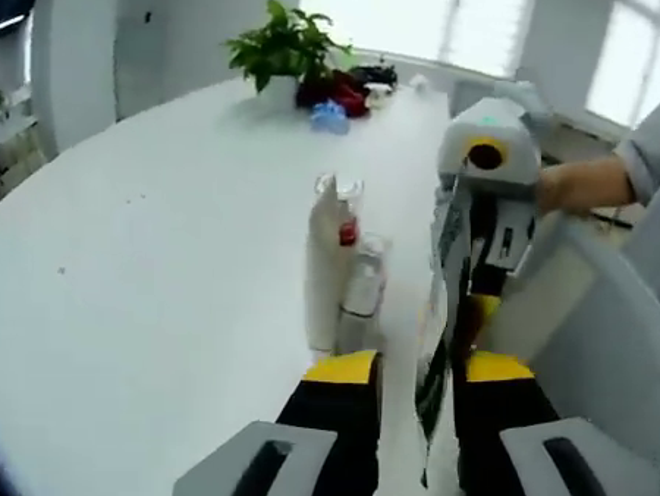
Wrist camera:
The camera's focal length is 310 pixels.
Between the point at (558,62) and the point at (412,388), the one lying at greater depth is the point at (558,62).
The photo places the point at (407,153) at a depth of 74.8 cm.
The point at (514,426) is at a depth of 5.8 cm.
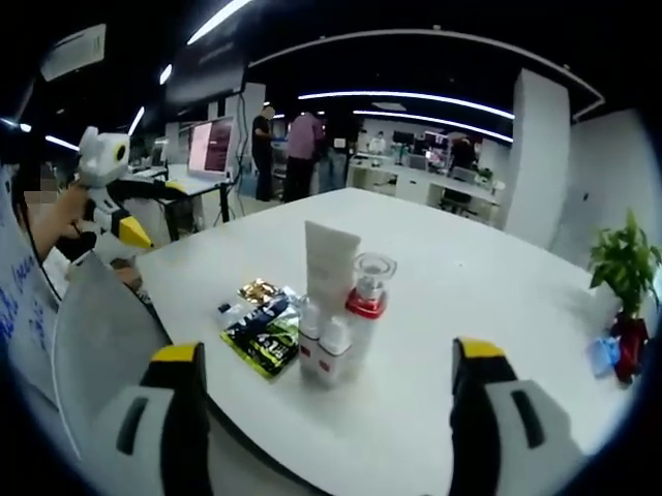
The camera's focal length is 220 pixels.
Between the point at (176,244) and the point at (275,151), the one lying at greater depth is the point at (275,151).
The photo places the point at (512,281) at a depth of 45.0 cm.
The point at (337,155) is at a depth of 247.0 cm.
